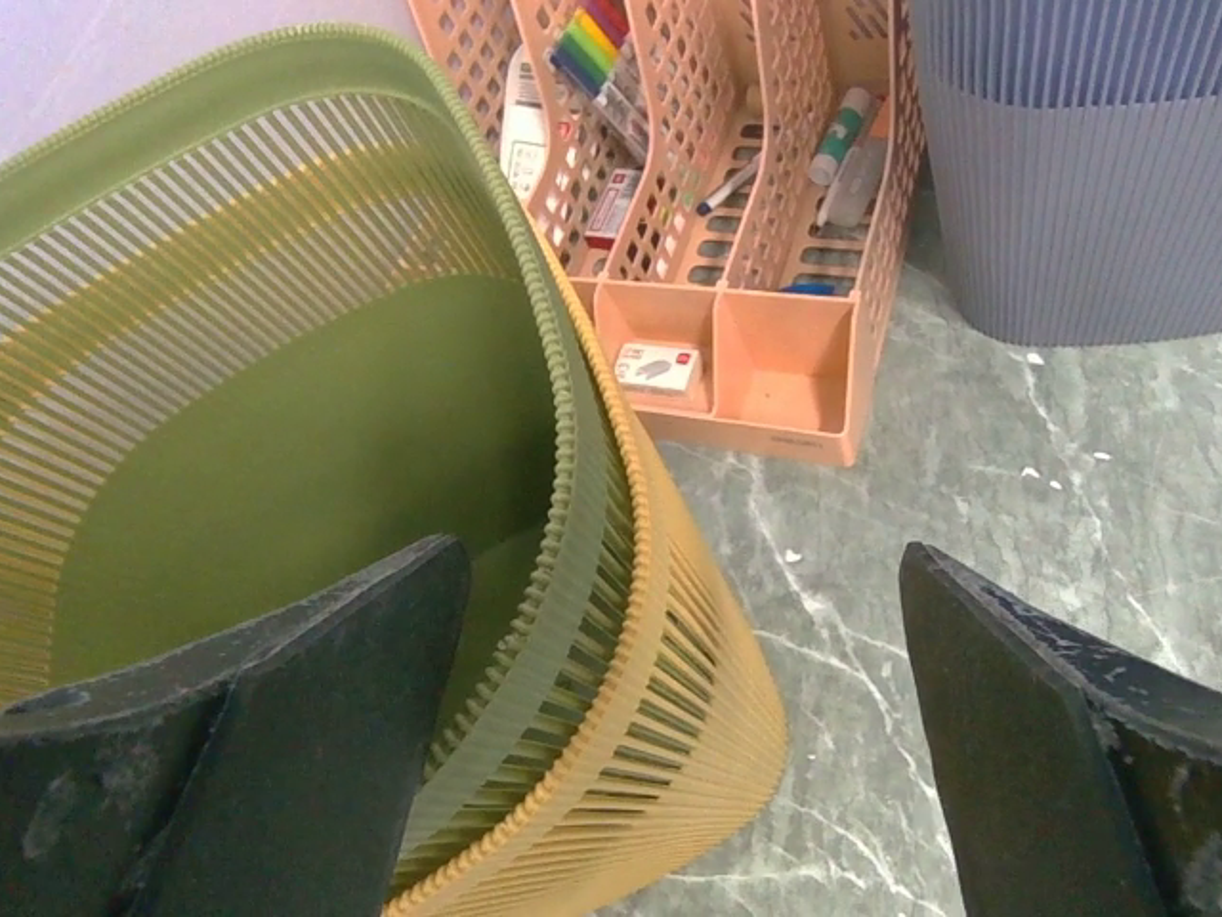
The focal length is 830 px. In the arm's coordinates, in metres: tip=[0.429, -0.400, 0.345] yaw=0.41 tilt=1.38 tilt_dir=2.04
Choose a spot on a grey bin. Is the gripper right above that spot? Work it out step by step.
Grey bin: pixel (1158, 128)
Going straight down, the gripper lands at: (883, 783)
Error right in the picture ≈ 0.154 m
Error up in the picture ≈ 0.234 m
Picture right, in the arm's axes = (cos(yaw), sin(yaw)) = (cos(0.41), sin(0.41)) = (0.917, 0.399)
Picture up, in the arm's axes = (-sin(yaw), cos(yaw)) = (-0.399, 0.917)
Move = error right · picture right + error up · picture up = 0.154 · (0.917, 0.399) + 0.234 · (-0.399, 0.917) = (0.048, 0.276) m
New position = tip + move = (0.429, -0.400) + (0.048, 0.276) = (0.477, -0.124) m
Distance to move = √(0.048² + 0.276²) = 0.280 m
Lined up (within 0.02 m)? 0.280 ≥ 0.02, so no
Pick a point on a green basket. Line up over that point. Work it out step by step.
Green basket: pixel (247, 371)
Going straight down, the gripper lands at: (883, 783)
Error right in the picture ≈ -0.214 m
Error up in the picture ≈ 0.130 m
Picture right, in the arm's axes = (cos(yaw), sin(yaw)) = (cos(0.41), sin(0.41)) = (0.917, 0.399)
Picture up, in the arm's axes = (-sin(yaw), cos(yaw)) = (-0.399, 0.917)
Move = error right · picture right + error up · picture up = -0.214 · (0.917, 0.399) + 0.130 · (-0.399, 0.917) = (-0.248, 0.034) m
New position = tip + move = (0.429, -0.400) + (-0.248, 0.034) = (0.181, -0.366) m
Distance to move = √((-0.248)² + 0.034²) = 0.250 m
Lined up to begin with (within 0.02 m)? 0.250 ≥ 0.02, so no
